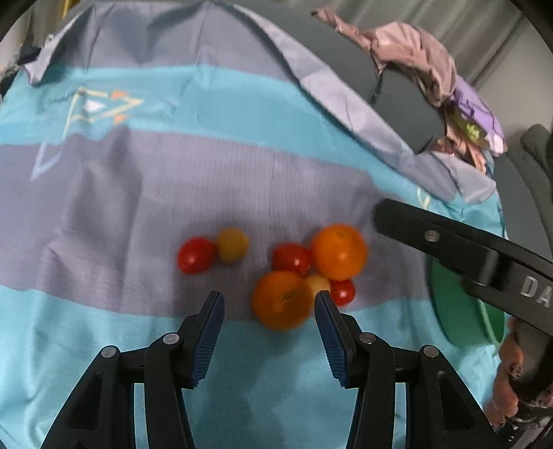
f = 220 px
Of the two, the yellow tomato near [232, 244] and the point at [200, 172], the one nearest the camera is the yellow tomato near [232, 244].
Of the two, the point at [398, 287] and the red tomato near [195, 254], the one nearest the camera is the red tomato near [195, 254].
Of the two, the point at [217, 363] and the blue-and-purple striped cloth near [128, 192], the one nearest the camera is the point at [217, 363].
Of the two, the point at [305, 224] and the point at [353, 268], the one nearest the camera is the point at [353, 268].
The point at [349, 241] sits 15.9 cm from the camera.
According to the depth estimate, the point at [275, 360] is 14.2 cm from the camera.
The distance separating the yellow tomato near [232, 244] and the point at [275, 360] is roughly 9.2 cm.
